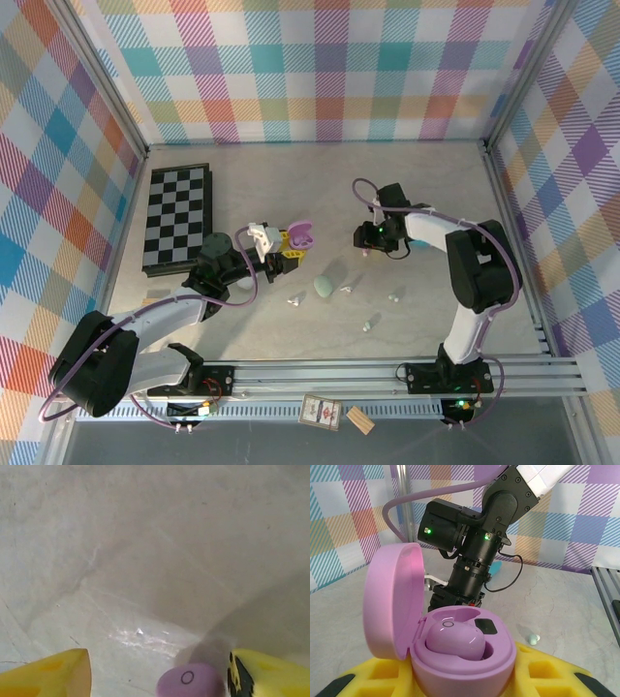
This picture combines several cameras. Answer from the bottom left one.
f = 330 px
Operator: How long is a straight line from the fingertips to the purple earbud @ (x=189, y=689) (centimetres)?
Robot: 1.1 cm
